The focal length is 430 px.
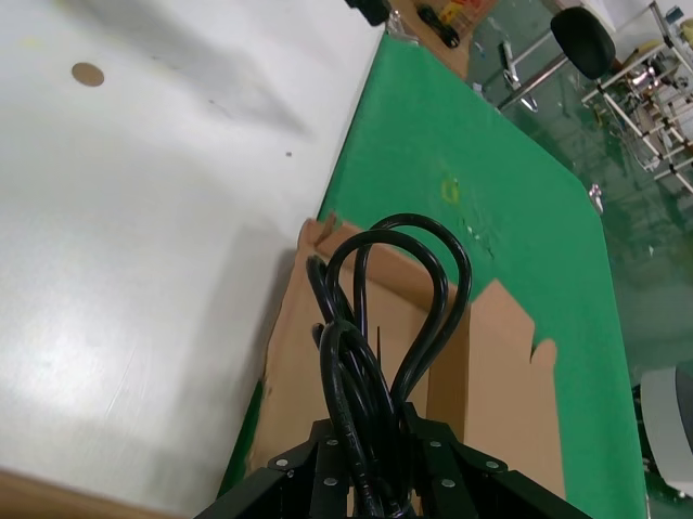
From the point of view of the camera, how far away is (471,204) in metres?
0.645

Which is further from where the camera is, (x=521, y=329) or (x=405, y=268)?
(x=521, y=329)

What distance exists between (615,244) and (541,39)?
1607 millimetres

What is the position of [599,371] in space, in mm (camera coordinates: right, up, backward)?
(397, -176, -658)

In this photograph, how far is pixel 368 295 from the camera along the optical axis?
1.499 feet

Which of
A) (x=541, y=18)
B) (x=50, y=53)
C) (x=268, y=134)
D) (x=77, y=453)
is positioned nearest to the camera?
(x=77, y=453)

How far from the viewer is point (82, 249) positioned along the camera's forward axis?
1.075 feet

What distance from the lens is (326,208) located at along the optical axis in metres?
0.476

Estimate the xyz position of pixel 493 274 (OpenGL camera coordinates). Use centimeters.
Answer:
(21.1, -2.2, -60.6)

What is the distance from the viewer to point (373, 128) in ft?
1.913

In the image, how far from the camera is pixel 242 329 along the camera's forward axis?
372mm

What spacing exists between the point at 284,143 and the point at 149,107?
0.144 meters

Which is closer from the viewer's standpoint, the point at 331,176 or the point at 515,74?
the point at 331,176

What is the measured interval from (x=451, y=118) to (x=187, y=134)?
461 millimetres

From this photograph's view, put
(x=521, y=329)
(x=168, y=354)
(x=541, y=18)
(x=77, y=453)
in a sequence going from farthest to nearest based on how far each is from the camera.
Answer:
(x=541, y=18) → (x=521, y=329) → (x=168, y=354) → (x=77, y=453)

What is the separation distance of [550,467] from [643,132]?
4749 millimetres

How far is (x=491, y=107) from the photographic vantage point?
0.820 metres

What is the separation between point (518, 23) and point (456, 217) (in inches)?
155.67

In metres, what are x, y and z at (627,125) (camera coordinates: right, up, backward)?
(2.768, 1.326, -4.134)

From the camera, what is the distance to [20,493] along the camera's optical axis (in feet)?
0.704

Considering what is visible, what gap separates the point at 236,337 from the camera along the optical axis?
367 millimetres

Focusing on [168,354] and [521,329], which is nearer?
[168,354]

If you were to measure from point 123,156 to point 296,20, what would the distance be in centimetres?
35.4
